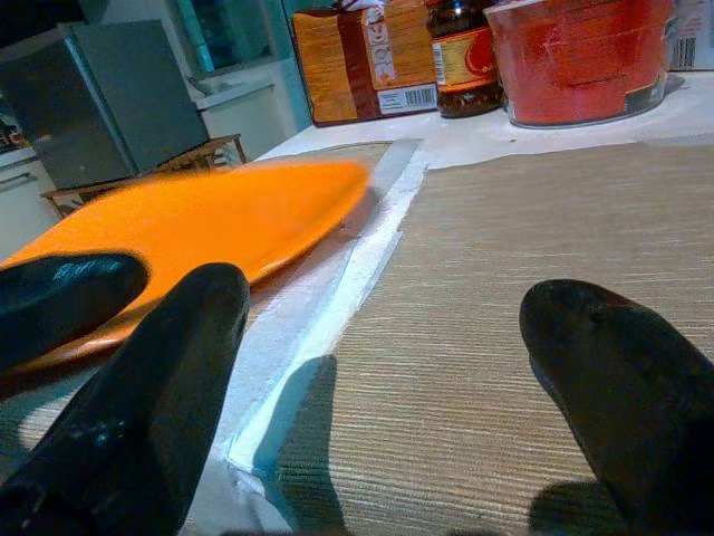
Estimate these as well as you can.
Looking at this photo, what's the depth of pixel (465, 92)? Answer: 0.399 m, roughly.
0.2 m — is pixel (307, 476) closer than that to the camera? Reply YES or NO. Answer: YES
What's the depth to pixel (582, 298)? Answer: Approximately 0.083 m.
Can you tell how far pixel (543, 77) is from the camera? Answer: 0.302 m.
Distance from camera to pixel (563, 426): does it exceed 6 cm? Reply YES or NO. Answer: YES
